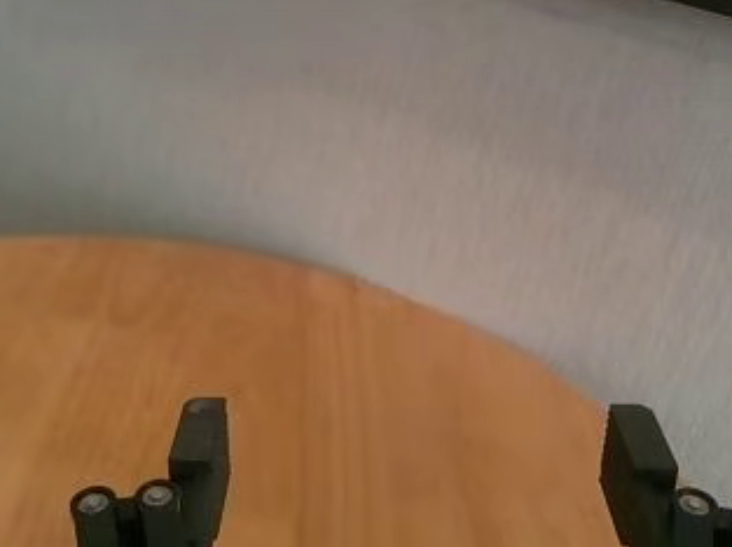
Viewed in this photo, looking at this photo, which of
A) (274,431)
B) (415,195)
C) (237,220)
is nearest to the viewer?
(274,431)

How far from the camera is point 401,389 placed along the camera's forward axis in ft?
1.76

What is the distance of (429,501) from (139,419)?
149 millimetres

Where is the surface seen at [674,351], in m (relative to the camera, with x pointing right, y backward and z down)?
(0.185, -0.562, 0.046)

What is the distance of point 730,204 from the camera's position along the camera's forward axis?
20.25 inches

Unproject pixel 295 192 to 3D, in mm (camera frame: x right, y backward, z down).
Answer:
(-49, -640, -57)

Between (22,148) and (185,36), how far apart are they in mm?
197

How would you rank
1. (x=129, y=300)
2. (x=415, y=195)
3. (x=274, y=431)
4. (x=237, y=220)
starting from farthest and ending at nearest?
(x=237, y=220) → (x=415, y=195) → (x=129, y=300) → (x=274, y=431)

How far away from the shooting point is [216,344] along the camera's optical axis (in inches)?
21.27

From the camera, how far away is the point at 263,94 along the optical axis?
622 millimetres

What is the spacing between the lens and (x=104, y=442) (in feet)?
1.48

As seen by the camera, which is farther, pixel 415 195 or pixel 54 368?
pixel 415 195

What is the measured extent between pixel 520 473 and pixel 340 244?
0.705 ft

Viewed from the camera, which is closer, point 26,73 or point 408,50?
point 408,50

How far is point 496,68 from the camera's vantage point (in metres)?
0.54

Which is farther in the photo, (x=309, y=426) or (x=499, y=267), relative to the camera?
(x=499, y=267)

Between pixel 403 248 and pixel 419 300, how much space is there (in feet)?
0.12

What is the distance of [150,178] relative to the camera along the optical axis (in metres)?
0.69

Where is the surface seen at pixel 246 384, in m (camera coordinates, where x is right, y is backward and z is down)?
(-0.065, -0.513, 0.060)

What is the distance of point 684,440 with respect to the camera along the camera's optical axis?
0.58 meters

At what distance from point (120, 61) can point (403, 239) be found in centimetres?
24.8

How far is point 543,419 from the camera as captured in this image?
0.54 m

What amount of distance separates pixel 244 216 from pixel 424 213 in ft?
0.46
